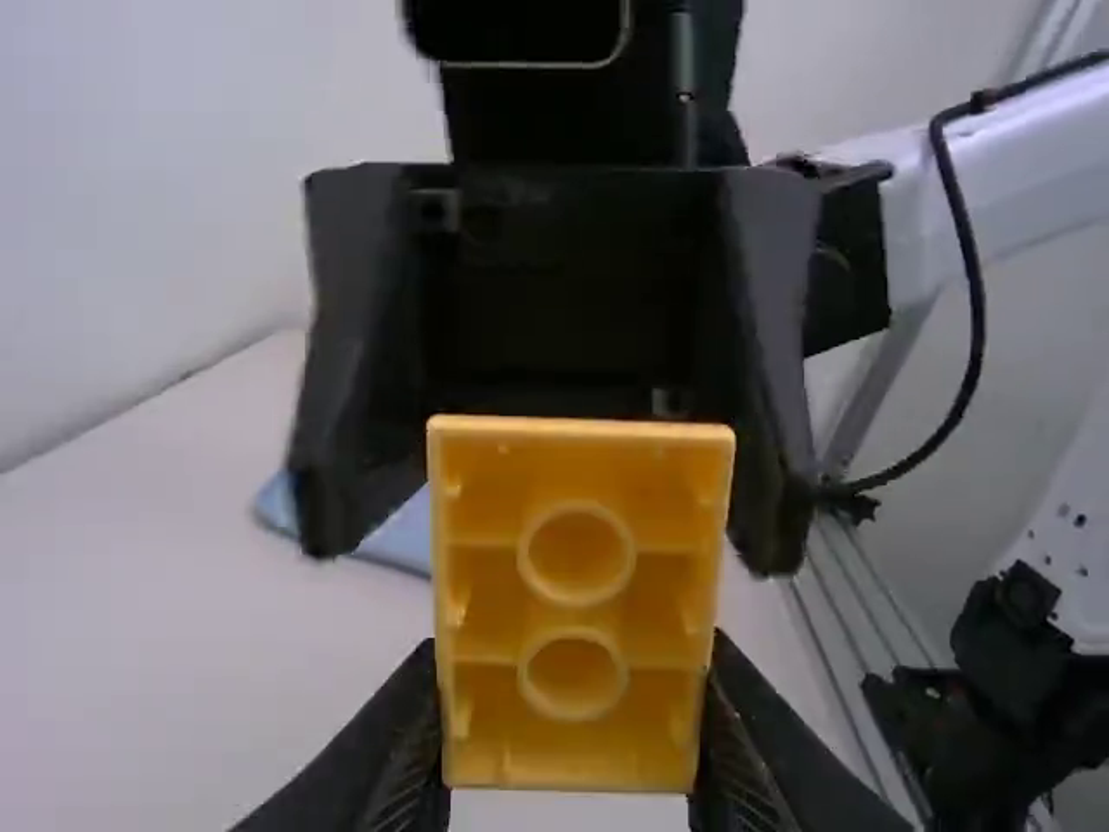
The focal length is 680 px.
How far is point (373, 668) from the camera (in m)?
0.45
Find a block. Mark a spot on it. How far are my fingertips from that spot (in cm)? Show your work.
Where the fingertips would meet: at (572, 668), depth ≈ 9.5 cm
Block: at (576, 607), depth ≈ 7.7 cm
Forward = object depth - fingertip depth = 7.7 - 9.5 = -1.8 cm
Right of the fingertips ≈ 0.0 cm
Down from the fingertips ≈ -1.3 cm
Straight-line distance = sqrt(forward^2 + right^2 + down^2) = sqrt((-1.8)^2 + 0.0^2 + (-1.3)^2) = 2.2 cm
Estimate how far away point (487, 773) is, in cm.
8.0
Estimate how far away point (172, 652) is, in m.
0.40
